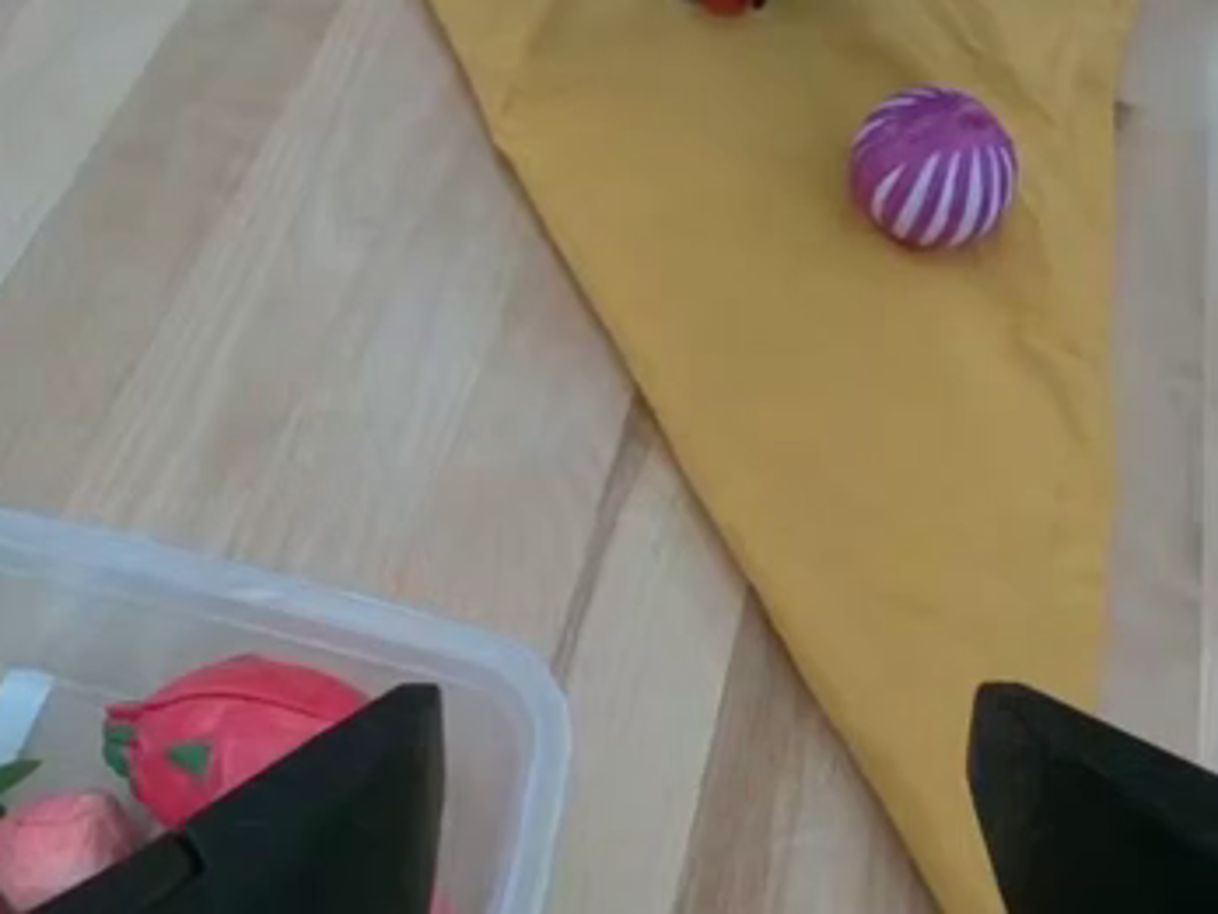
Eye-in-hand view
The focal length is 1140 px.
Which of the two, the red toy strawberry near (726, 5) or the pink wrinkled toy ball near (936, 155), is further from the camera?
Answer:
The red toy strawberry
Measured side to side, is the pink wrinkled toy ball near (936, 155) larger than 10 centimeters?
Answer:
No
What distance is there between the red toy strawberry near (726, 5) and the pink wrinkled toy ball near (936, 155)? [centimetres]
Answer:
11.4 centimeters
